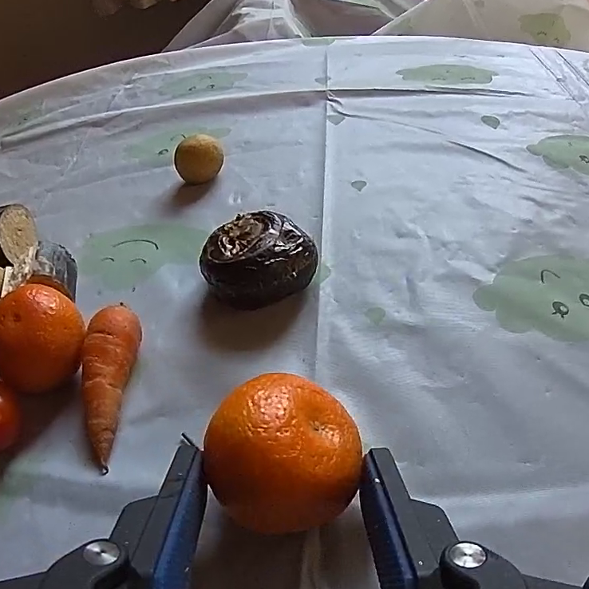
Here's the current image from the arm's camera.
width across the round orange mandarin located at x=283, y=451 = 38 mm.
